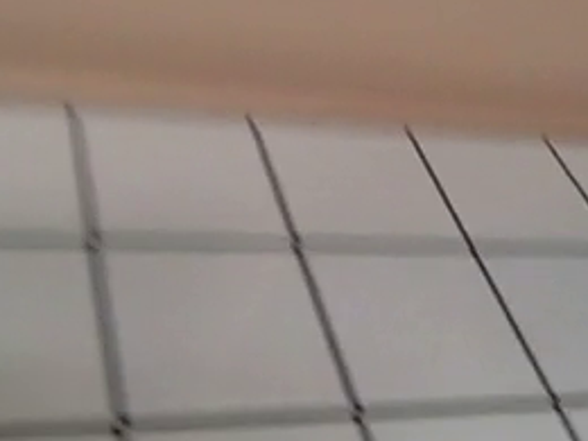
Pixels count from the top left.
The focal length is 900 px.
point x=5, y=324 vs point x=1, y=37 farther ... point x=1, y=37
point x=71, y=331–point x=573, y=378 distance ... 0.234 m
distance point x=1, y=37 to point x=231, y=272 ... 0.184 m
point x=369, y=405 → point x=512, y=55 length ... 0.284 m
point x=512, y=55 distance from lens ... 0.570 m
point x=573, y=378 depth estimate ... 0.426 m
